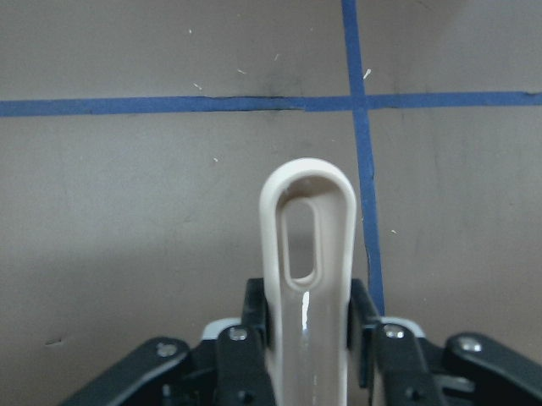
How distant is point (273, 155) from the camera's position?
0.825ft

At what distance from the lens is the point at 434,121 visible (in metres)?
0.267

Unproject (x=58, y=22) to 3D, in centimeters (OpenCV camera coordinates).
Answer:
(-13.5, -11.1, 24.3)

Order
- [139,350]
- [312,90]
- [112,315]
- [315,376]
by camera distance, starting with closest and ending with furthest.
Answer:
[139,350], [315,376], [112,315], [312,90]

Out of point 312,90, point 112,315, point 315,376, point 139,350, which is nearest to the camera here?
point 139,350

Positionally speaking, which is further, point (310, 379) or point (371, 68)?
point (371, 68)

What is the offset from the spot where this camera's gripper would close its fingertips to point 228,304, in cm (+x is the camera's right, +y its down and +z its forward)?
(-4.2, 2.4, 8.1)

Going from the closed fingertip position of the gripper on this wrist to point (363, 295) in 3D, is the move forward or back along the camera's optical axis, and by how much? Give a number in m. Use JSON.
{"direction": "back", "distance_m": 0.019}

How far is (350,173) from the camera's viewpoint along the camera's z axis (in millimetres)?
257

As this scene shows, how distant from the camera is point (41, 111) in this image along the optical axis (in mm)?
237

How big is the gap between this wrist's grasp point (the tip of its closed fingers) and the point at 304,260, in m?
0.087

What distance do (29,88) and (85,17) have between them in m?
0.056

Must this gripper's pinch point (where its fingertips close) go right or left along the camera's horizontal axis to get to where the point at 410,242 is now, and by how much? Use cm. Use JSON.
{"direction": "right", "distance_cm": 7.5}

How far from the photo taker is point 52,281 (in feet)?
0.754

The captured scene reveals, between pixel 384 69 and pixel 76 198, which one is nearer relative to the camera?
pixel 76 198

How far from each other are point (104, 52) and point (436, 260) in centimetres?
24.9

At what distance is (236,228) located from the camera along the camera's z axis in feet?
0.803

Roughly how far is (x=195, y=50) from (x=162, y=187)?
0.090 m

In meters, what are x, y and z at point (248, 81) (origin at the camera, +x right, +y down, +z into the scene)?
(-0.019, -0.077, 0.254)

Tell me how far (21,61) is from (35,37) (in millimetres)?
17

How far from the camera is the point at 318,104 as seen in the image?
0.847 feet

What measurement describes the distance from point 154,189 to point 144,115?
46 mm

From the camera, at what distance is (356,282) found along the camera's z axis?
0.496 ft

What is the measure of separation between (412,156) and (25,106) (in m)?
0.243

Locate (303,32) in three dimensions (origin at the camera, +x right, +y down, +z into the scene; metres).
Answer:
(0.017, -0.112, 0.261)

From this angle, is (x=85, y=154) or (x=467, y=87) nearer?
(x=85, y=154)

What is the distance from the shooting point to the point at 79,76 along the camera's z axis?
24.1 cm
